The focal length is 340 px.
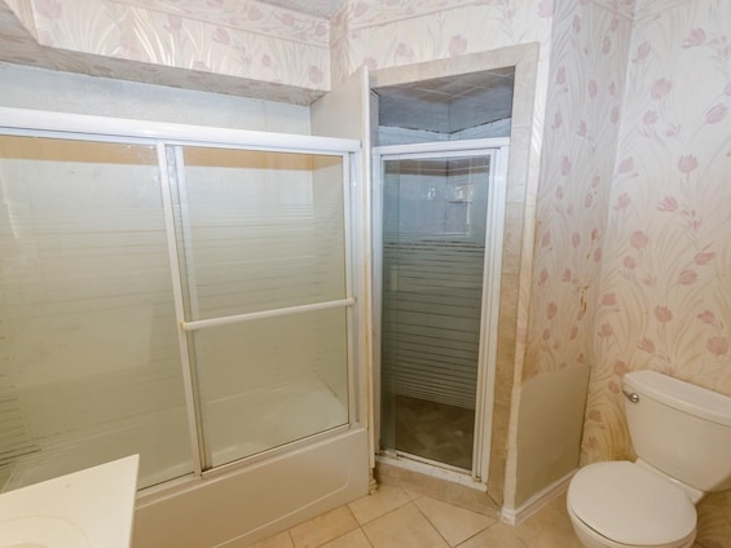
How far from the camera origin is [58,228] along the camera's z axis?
1347 millimetres

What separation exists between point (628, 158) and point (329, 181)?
133cm

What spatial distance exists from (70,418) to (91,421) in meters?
0.07

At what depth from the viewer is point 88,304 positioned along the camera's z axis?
1.48m

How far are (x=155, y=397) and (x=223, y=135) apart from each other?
1168 millimetres

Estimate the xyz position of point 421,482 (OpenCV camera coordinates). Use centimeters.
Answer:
(28, 106, 175)

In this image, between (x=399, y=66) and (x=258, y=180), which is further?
(x=258, y=180)

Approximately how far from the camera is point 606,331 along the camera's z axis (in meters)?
1.62

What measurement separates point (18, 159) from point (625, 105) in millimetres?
2478

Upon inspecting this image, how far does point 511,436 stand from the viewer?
1.50 m

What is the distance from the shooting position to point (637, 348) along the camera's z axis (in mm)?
1531

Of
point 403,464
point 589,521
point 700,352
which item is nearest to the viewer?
point 589,521

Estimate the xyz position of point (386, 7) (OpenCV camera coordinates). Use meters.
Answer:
(0.09, -1.10, 1.41)

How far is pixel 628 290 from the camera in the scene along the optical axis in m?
1.53

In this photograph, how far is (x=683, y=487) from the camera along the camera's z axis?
1.26m

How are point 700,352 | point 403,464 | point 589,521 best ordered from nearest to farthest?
point 589,521 → point 700,352 → point 403,464

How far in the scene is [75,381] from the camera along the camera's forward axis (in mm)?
1490

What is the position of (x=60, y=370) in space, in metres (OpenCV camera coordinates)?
(-1.27, 0.40, 1.45)

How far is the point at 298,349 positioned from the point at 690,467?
1.65 m

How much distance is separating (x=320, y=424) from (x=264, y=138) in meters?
1.34

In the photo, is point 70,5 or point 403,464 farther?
point 403,464

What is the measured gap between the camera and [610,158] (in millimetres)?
1475
